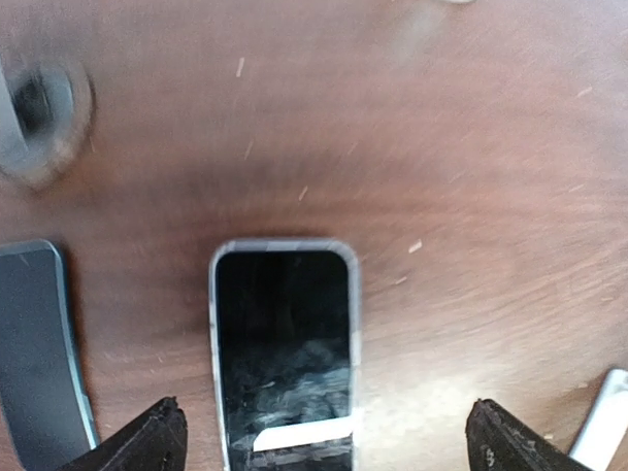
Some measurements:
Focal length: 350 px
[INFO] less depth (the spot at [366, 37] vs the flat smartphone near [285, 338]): flat smartphone near [285, 338]
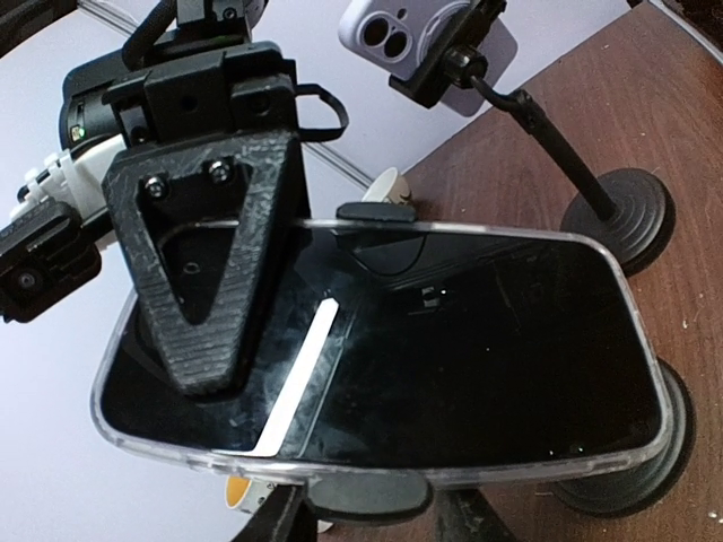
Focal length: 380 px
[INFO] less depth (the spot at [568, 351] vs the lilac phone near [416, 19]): spot at [568, 351]
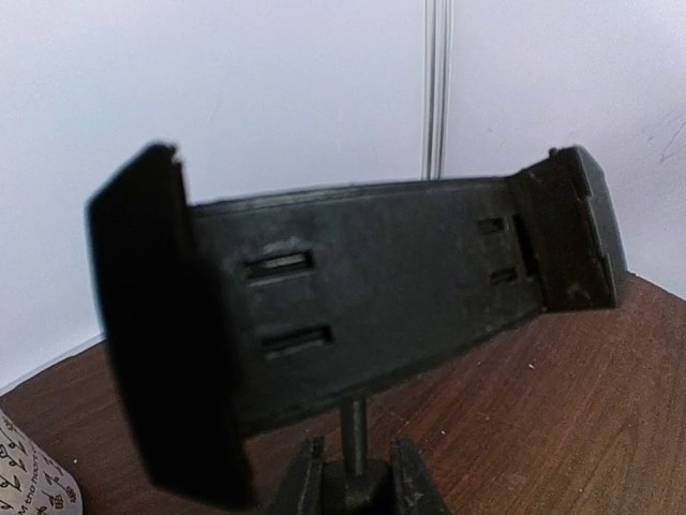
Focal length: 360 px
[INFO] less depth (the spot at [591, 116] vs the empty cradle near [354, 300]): empty cradle near [354, 300]
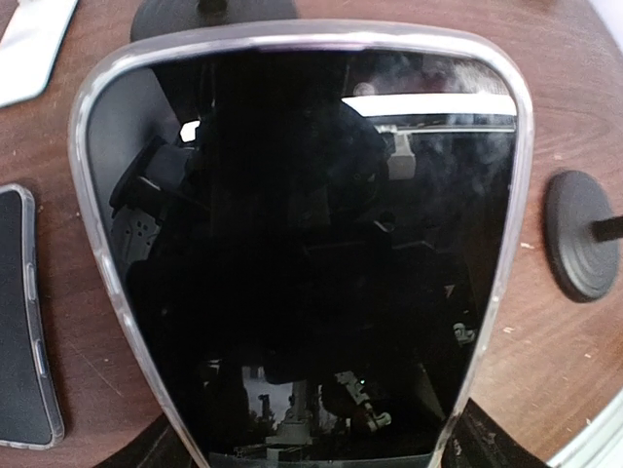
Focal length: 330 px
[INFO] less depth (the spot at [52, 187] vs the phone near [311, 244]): phone near [311, 244]
